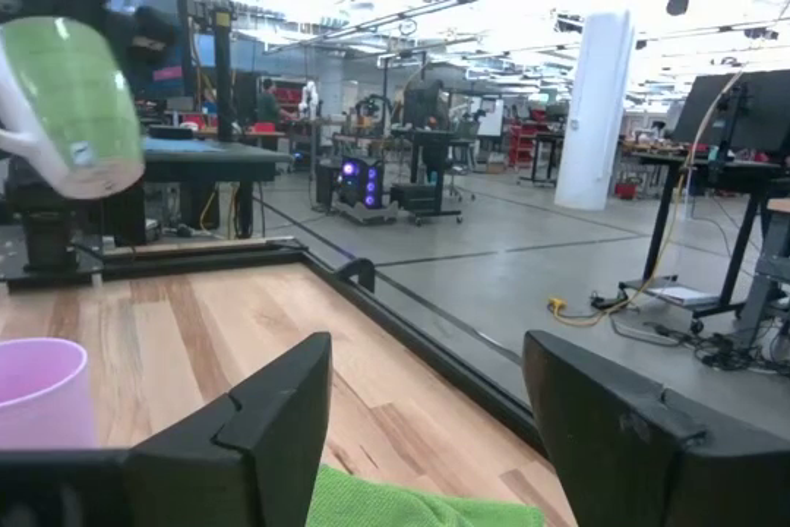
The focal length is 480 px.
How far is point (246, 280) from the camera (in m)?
0.727
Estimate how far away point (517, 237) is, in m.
4.723
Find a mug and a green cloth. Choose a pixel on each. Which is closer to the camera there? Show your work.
Mug: at (47, 72), depth ≈ 31.0 cm
Green cloth: at (356, 502), depth ≈ 25.5 cm
Compare the depths: 25.5 < 31.0
Closer: green cloth
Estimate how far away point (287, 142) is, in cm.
525.0
